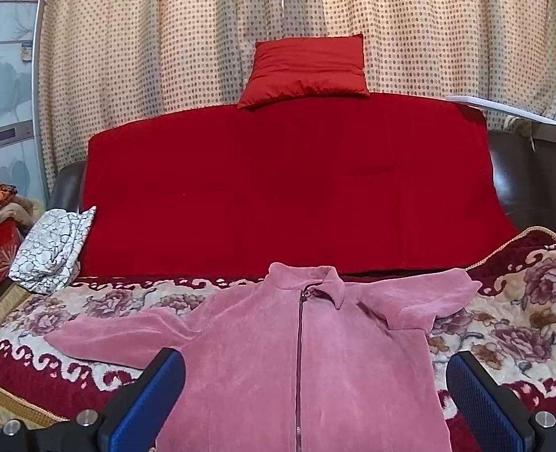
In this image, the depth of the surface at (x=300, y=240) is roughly 0.814 m.
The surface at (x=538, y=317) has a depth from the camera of 0.442 m.
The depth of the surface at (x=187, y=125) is 0.983 m.
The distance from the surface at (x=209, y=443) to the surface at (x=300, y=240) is 0.560 m.
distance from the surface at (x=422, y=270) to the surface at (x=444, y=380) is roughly 0.395 m
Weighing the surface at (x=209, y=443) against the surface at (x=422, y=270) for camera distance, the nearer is the surface at (x=209, y=443).
